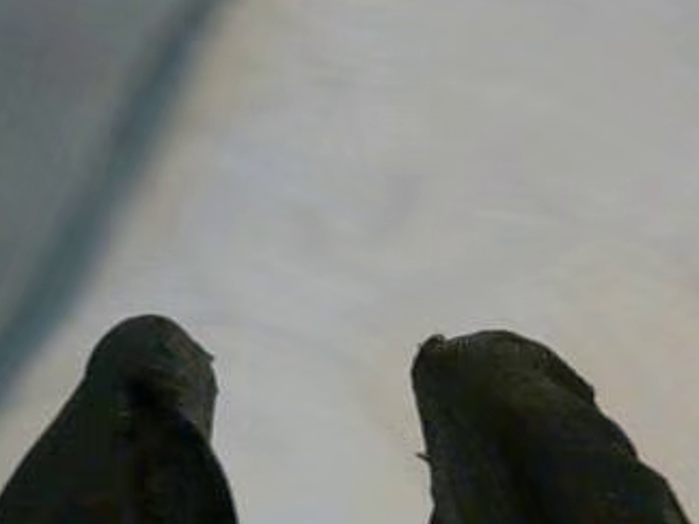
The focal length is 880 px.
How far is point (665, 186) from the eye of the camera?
0.323 meters

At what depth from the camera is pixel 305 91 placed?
347 mm

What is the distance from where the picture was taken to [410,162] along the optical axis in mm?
321

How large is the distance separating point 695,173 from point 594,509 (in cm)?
28.6

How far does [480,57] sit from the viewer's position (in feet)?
1.215

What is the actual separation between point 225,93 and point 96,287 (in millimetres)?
109

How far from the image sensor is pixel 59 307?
260mm

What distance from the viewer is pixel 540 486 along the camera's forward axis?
2.72 inches

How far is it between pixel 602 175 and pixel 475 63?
0.251 feet

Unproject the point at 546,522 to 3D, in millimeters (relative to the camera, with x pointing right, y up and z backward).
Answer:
(14, -19, -67)

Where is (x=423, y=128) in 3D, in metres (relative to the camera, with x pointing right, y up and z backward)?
(0.027, 0.050, -0.335)

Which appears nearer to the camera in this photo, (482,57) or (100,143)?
(100,143)

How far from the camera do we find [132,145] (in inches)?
12.36

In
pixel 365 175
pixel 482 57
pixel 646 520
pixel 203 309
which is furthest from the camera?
pixel 482 57

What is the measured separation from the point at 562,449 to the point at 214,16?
0.339m

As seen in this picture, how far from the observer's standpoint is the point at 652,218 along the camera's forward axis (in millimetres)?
311

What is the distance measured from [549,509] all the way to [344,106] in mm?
286

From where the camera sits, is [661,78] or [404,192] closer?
[404,192]

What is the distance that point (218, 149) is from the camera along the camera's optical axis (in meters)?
0.318

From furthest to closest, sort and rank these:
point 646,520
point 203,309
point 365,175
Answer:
point 365,175, point 203,309, point 646,520

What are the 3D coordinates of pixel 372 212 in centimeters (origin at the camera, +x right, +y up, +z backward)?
(0.7, 1.7, -30.2)

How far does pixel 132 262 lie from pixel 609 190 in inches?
6.57

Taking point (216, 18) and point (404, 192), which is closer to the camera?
point (404, 192)
